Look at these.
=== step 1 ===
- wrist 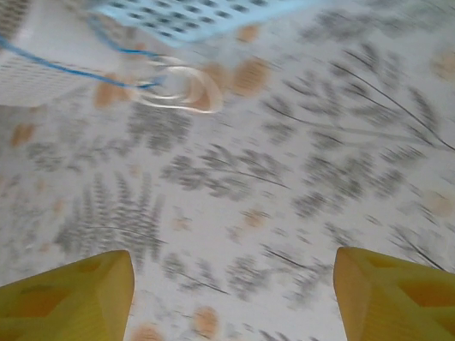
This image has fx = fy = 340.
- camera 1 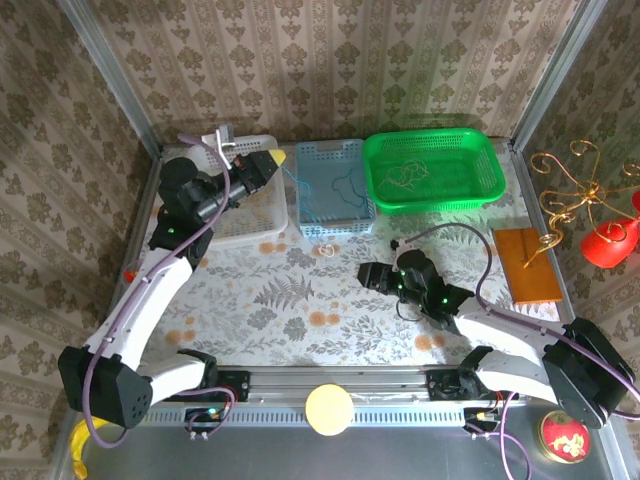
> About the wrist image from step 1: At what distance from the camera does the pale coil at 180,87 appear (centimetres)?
28.0
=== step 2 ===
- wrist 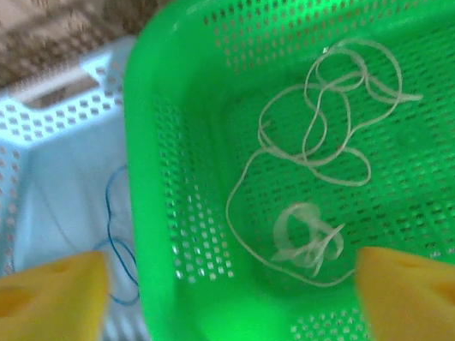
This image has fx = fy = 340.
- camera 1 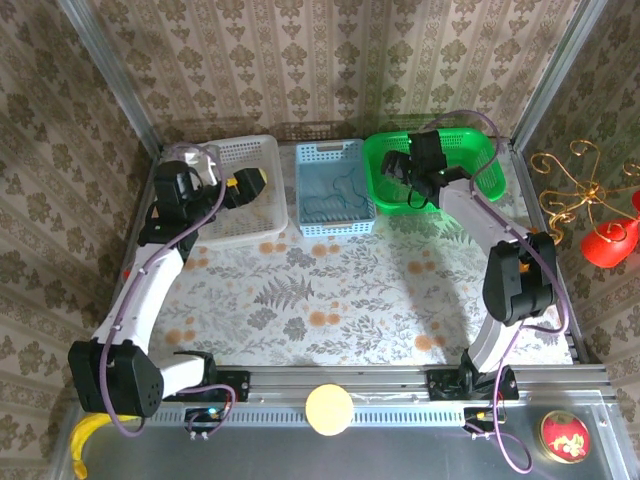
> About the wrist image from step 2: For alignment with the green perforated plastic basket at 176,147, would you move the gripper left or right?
left
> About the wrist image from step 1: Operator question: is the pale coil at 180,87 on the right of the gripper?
No
